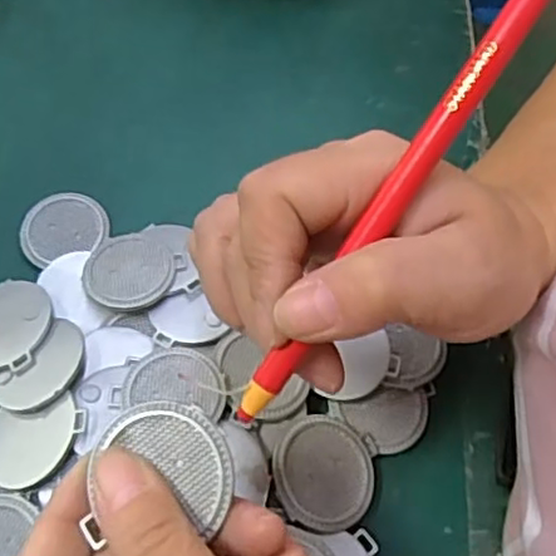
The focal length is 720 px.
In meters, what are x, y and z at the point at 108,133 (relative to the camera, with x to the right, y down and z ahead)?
(-0.088, -0.075, 0.364)

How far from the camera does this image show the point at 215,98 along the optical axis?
14.88 inches

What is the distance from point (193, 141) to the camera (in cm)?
36.6

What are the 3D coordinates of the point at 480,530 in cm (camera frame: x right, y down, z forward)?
(7.7, 9.5, 30.5)

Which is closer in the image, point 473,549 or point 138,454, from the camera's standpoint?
point 138,454

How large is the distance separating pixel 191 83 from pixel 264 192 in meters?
0.208

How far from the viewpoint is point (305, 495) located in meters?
0.289

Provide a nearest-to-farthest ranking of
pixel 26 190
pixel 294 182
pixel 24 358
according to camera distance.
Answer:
pixel 294 182 < pixel 24 358 < pixel 26 190

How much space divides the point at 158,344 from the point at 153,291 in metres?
0.024

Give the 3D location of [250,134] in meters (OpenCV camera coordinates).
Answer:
(-0.015, -0.075, 0.369)

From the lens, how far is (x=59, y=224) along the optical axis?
0.338m

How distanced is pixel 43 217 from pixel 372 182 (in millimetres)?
195

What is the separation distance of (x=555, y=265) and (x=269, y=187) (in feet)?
0.365

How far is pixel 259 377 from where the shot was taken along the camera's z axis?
0.210m

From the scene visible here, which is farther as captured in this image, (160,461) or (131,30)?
(131,30)

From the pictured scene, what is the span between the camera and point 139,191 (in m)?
0.353

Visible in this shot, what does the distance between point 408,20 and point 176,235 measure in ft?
0.641

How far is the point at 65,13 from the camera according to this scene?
395 mm

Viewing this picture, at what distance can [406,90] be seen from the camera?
1.283 feet

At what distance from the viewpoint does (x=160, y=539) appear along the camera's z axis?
193 mm

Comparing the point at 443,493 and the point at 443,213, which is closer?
the point at 443,213

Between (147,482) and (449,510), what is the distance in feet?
0.485

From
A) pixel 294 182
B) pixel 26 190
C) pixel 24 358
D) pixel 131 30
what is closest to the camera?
pixel 294 182
